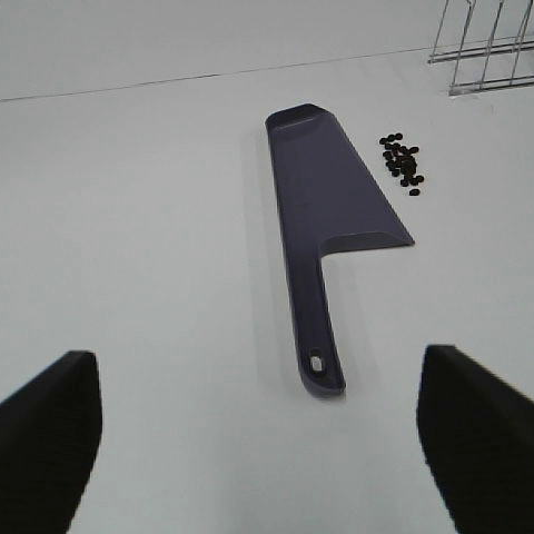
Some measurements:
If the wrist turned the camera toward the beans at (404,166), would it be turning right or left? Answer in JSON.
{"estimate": "right"}
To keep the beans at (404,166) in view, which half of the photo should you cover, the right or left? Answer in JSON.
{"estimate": "left"}
